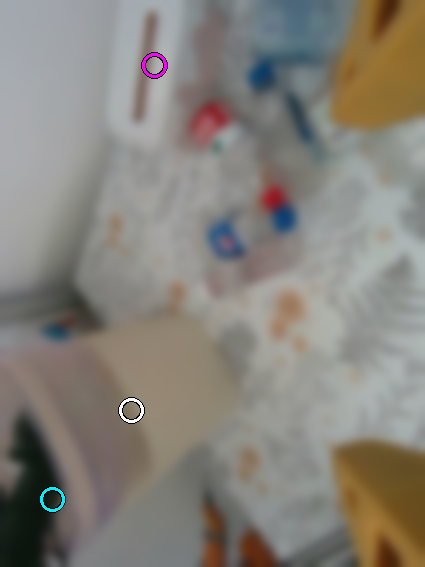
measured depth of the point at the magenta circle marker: 19.0 inches
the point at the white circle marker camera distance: 17.9 inches
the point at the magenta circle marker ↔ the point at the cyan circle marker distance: 21.1 inches
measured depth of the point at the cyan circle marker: 16.1 inches
